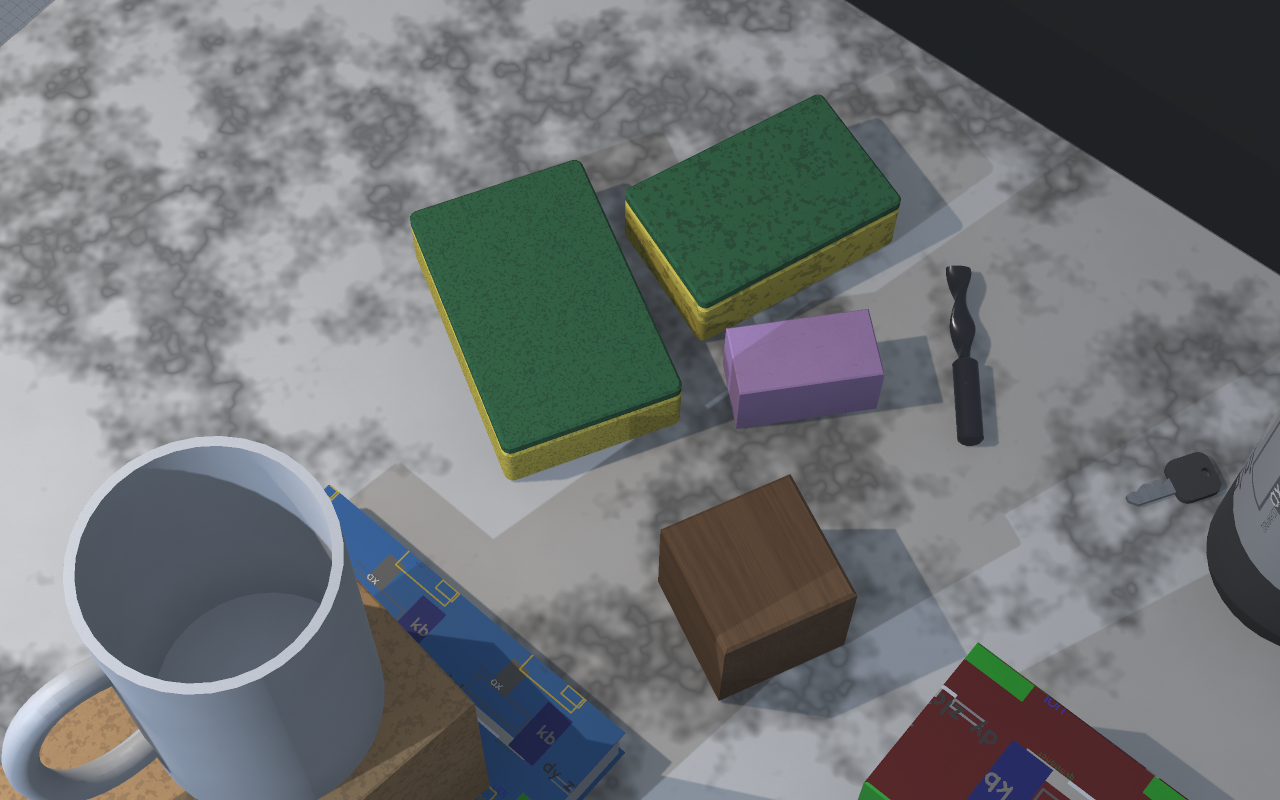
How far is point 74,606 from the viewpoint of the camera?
1.815 feet

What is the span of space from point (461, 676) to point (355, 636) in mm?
171

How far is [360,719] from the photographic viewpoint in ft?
2.058

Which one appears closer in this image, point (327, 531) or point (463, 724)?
point (327, 531)

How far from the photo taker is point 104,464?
0.821 meters

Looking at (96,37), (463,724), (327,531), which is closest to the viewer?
(327,531)

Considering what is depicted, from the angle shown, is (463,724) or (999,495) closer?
(463,724)

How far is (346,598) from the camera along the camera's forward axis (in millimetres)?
569

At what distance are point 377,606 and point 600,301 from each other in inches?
7.61

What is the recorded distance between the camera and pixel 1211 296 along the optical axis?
860 mm

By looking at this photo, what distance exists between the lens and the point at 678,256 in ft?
2.715

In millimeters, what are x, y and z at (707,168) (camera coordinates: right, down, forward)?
(27, -93, 846)

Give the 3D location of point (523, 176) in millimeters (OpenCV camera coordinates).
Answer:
(-47, -90, 847)

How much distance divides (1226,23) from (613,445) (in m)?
0.576

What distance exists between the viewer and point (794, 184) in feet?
2.767

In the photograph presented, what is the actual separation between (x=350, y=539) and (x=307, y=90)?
0.222m

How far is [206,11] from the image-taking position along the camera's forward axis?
92.0 cm
